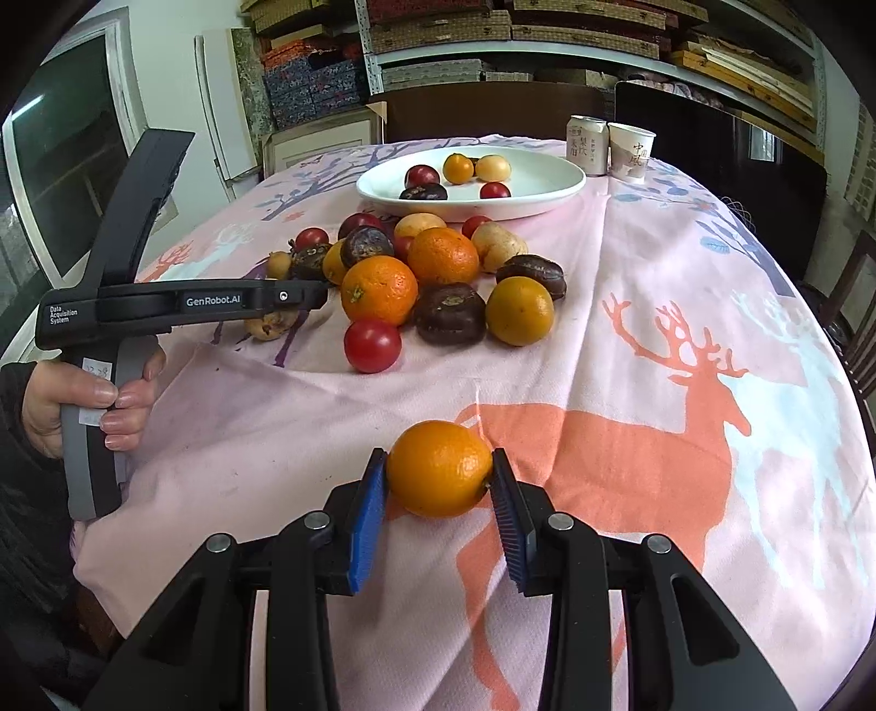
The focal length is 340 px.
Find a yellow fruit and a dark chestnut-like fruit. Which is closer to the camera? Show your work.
Yellow fruit: pixel (439, 465), depth ≈ 10.5 cm
Dark chestnut-like fruit: pixel (451, 312), depth ≈ 18.2 cm
Compare the depths: 10.5 < 18.2
Answer: yellow fruit
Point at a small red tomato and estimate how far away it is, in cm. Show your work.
Location: (372, 342)
Edge pixels: (344, 346), (401, 346)
Size in pixels = 401 − 344 = 57 px
True size ≈ 3.0 cm
Distance = focal length × true size / size in pixels = 340 × 3.0 / 57 = 17.9 cm
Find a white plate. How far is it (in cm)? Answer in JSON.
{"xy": [542, 181], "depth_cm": 35.1}
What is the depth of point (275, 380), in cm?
18.6
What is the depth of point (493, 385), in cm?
16.7
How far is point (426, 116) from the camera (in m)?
1.023
